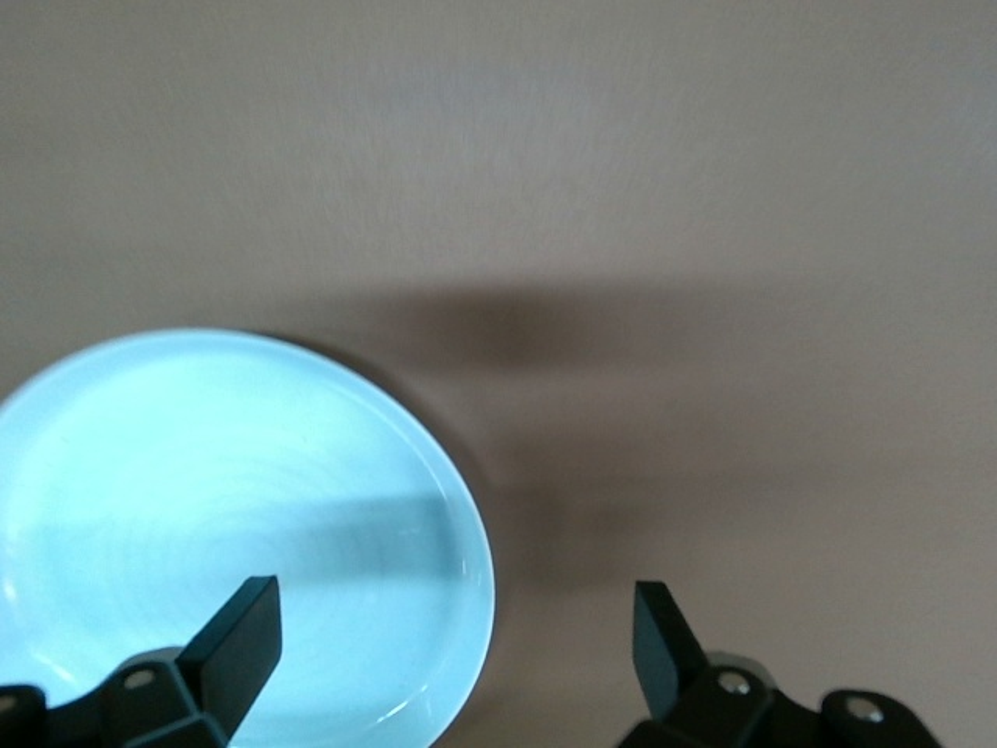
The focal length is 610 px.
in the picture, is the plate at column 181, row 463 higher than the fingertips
Yes.
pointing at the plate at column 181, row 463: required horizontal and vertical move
That's 0.101 m left and 0.024 m up.
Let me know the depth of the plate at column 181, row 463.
Approximately 0.210 m.
